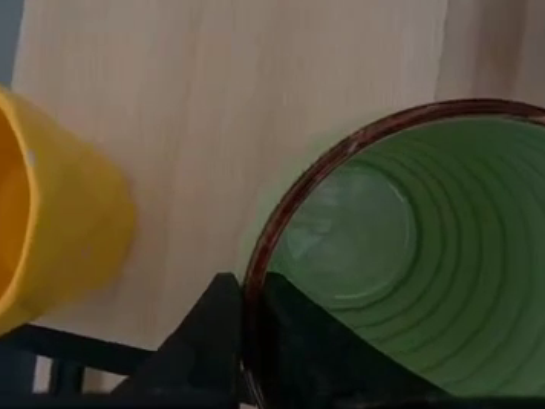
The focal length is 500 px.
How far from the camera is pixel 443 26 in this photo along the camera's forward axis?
0.21 meters

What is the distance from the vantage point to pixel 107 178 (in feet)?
0.58

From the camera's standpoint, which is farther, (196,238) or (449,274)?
(196,238)

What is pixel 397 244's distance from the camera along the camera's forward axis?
0.531 ft

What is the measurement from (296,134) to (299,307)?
0.426ft

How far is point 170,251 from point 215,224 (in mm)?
23

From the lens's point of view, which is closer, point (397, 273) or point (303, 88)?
point (397, 273)

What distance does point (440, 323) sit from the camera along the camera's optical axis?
146 millimetres

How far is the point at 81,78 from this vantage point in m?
0.22

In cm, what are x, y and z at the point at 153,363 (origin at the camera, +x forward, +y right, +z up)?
(6.5, -1.6, -2.2)

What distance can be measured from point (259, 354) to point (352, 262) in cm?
7.4

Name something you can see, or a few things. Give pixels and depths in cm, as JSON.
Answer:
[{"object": "green mug", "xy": [482, 258], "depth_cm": 14.2}]

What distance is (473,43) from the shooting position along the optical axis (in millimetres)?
351

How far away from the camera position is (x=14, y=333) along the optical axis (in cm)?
21.6

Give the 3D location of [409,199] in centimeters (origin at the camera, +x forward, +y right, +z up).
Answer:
(15.9, 4.1, 0.1)

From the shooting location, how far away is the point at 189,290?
20.8 cm

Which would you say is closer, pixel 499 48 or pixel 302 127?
pixel 302 127
